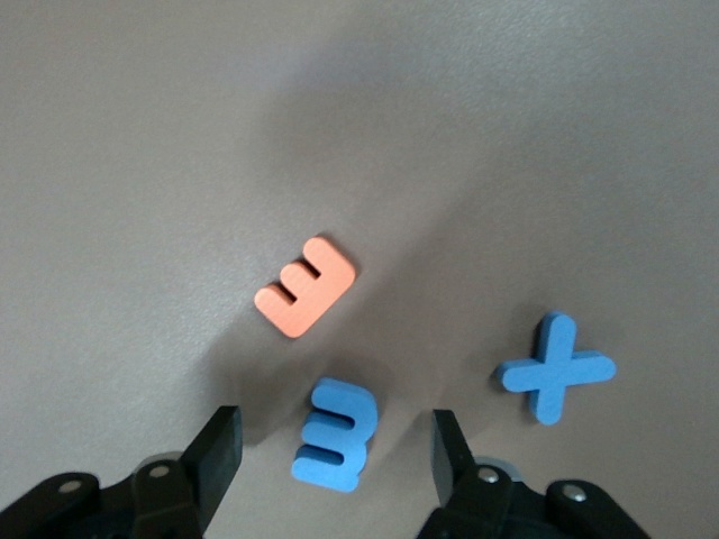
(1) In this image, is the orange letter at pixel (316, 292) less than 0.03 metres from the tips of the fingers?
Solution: No
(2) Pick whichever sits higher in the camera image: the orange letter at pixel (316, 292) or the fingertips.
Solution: The orange letter at pixel (316, 292)
